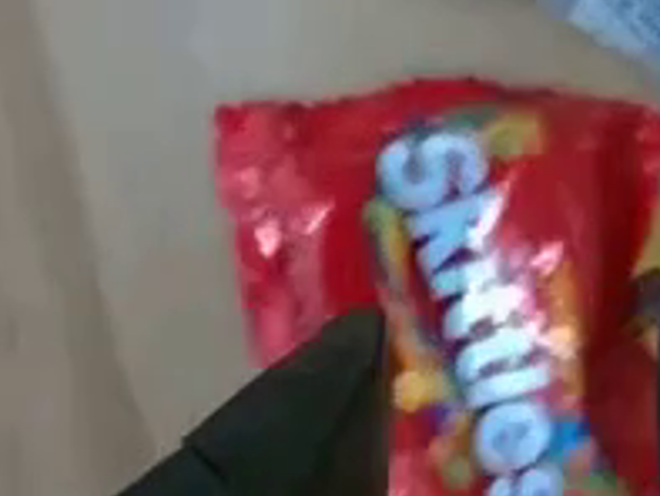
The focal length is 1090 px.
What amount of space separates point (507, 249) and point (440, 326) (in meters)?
0.015

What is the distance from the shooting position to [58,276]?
16.8cm

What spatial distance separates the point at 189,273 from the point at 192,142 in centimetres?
2.0

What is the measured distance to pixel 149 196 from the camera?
0.170 m

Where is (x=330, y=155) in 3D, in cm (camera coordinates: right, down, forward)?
(0.0, -1.4, 16.7)

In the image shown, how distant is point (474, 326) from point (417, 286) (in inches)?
0.40

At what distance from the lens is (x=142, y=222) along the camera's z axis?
0.556 ft

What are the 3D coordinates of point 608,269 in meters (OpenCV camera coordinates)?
(0.041, 0.003, 0.156)

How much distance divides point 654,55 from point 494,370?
5.5 cm

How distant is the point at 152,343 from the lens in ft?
0.554

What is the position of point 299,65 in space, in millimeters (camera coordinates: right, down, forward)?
(-4, -29, 172)

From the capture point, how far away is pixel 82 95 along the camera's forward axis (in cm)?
17.0

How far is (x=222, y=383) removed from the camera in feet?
0.555

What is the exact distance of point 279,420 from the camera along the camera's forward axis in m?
0.079

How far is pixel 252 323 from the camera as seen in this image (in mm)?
169

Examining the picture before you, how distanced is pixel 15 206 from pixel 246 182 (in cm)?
3.5

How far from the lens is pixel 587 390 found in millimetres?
155
